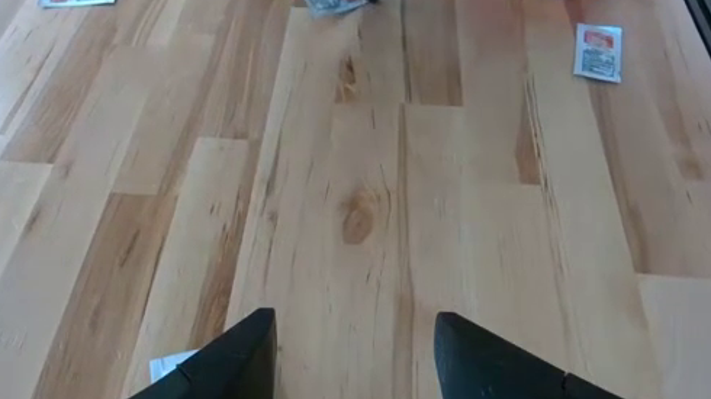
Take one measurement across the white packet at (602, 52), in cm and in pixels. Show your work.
Actual size ≈ 3.2 cm
Endpoints: (576, 51), (620, 54)
Size in pixels = √((620 - 576)² + (54 - 51)²) = 44 px
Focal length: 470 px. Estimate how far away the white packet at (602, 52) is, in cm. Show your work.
Distance from the camera = focal length × actual size / size in pixels = 470 × 3.2 / 44 = 34.2 cm
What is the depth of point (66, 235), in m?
0.28
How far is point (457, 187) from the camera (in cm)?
29.0
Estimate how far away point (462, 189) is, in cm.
28.9
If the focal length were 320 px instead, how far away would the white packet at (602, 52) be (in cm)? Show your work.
Distance from the camera = focal length × actual size / size in pixels = 320 × 3.2 / 44 = 23.3 cm
